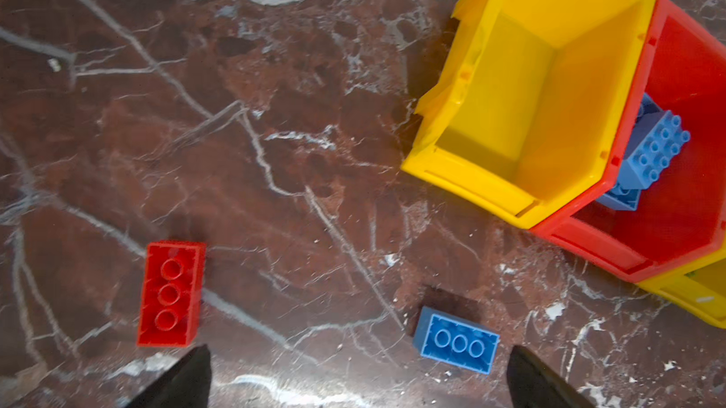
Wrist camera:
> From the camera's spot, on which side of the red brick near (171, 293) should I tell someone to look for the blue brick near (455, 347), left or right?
Right.
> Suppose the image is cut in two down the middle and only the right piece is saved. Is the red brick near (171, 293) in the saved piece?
No.
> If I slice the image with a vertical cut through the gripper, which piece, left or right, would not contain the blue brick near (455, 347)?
Left.
